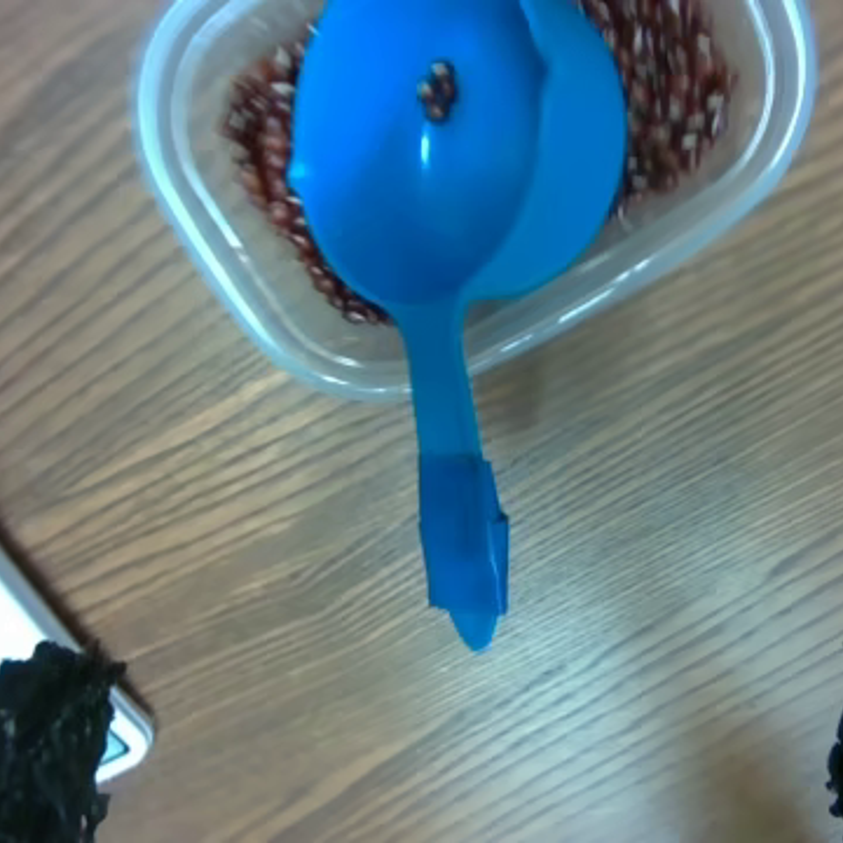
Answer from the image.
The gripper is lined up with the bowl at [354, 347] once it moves 3.7 cm left and 0.0 cm up.
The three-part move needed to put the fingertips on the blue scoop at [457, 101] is 0.8 cm left, 6.4 cm up and 14.3 cm forward.
